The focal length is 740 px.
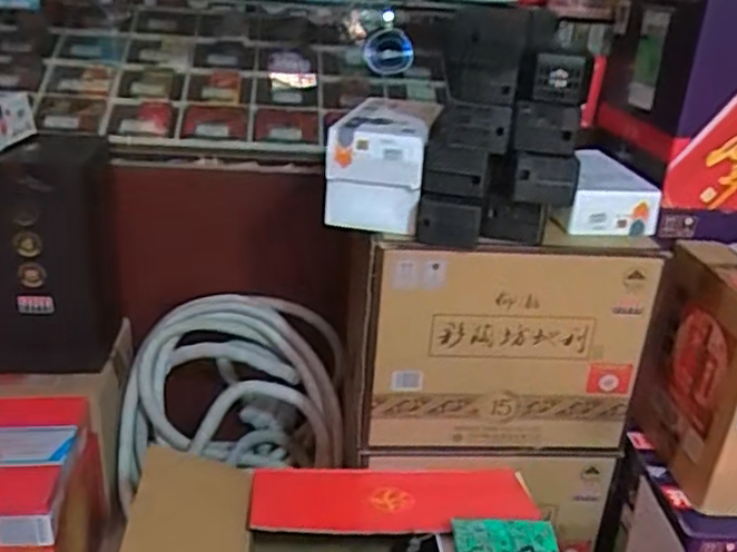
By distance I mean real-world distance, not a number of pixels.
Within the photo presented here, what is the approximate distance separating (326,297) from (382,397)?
382 millimetres

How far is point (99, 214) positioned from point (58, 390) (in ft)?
0.989

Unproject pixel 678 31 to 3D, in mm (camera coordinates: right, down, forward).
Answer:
(406, -320, 966)

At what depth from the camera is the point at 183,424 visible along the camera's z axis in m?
1.280

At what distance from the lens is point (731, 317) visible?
88.0 cm

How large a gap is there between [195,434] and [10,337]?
341 mm

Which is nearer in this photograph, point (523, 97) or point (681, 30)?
point (523, 97)

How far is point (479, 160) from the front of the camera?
0.872 m

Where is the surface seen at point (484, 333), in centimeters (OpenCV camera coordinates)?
(15.3, 7.6, 97.3)

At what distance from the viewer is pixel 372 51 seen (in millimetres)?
1180

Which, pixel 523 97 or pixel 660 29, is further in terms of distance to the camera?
pixel 660 29

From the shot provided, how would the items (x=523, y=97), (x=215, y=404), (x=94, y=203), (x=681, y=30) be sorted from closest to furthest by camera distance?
(x=523, y=97) < (x=681, y=30) < (x=94, y=203) < (x=215, y=404)

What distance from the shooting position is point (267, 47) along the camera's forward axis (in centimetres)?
148.9

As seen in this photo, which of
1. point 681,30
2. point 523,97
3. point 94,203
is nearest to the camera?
point 523,97

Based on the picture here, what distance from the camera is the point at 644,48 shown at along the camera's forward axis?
103.7 centimetres

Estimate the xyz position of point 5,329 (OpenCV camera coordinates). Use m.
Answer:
(-0.570, 0.085, 1.157)

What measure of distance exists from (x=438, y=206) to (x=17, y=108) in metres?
0.652

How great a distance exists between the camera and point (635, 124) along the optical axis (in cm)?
106.8

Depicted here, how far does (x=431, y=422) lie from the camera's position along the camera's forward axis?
1.021 metres

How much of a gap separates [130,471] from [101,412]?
0.127 meters

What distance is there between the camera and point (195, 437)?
4.232ft

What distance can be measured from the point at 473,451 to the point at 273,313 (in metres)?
0.476

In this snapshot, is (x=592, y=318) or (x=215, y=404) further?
(x=215, y=404)
